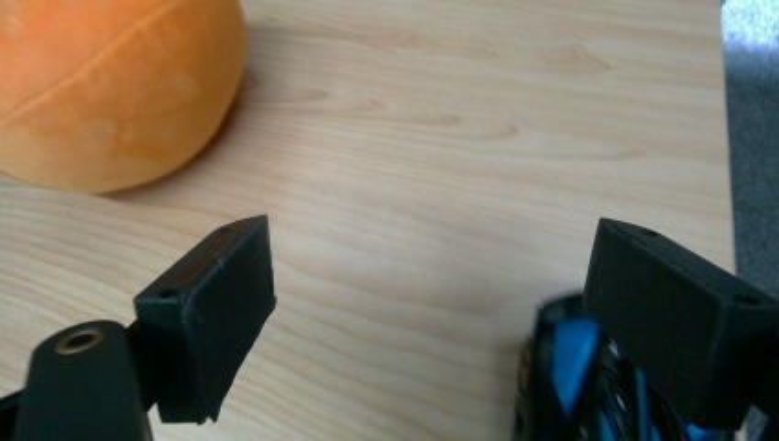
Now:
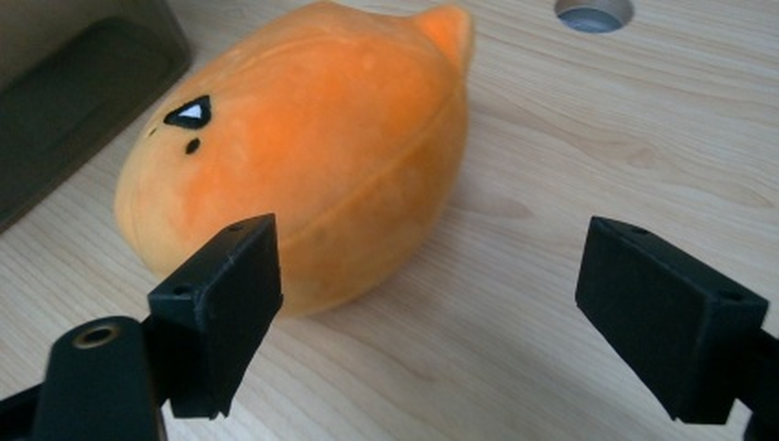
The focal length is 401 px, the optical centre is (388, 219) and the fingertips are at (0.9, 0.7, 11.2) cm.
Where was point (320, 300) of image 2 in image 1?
[123, 147]
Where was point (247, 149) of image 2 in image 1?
[19, 17]
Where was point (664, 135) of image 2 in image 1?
[426, 24]
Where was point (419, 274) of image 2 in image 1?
[237, 152]
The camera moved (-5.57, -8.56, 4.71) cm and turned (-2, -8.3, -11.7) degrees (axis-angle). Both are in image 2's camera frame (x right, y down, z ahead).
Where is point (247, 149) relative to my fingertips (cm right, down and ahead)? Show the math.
Match in image 1: (19, 17)
Lens distortion: small
With the camera's turn undone = (19, 17) rotated by (2, 8.3, 11.7) degrees = (152, -38)
Parallax in y = -38 - 149 = -187 px
Pixels from centre = -38 - 219 = -257 px
Depth = (focal length · move down - pixels from centre · move ahead) / parallax = (401 · (-8.56) - (-257) · 4.71) / (-187) = (-3432.56 - (-1210.47)) / (-187) = -2222.09 / (-187) = 11.9 cm
Right of the camera = (x - centre x) · depth / focal length = (247 - 388) · 11.9 / 401 = -4.2 cm
Down from the camera = (y - centre y) · depth / focal length = (149 - 219) · 11.9 / 401 = -2.1 cm
From the fingertips = (right, down, depth) - fingertips = (-4.2, -2.1, 11.9) - (0.9, 0.7, 11.2) = (-5.1, -2.8, 0.7) cm
Would the fingertips close on that exact spot? no
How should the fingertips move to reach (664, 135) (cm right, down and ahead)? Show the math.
Match in image 1: (426, 24)
Lens distortion: small
With the camera's turn undone = (426, 24) rotated by (2, 8.3, 11.7) degrees = (529, 18)
Parallax in x = 529 - 664 = -135 px
Pixels from centre = 529 - 388 = 141 px
Depth = (focal length · move right - pixels from centre · move ahead) / parallax = (401 · (-5.57) - 141 · 4.71) / (-135) = (-2233.57 - 664.11) / (-135) = -2897.68 / (-135) = 21.5 cm
Right of the camera ≈ 15.0 cm
Down from the camera ≈ -4.6 cm
From the fingertips = (right, down, depth) - fingertips = (15.0, -4.6, 21.5) - (0.9, 0.7, 11.2) = (14.1, -5.3, 10.3) cm
Would the fingertips close on that exact spot? no
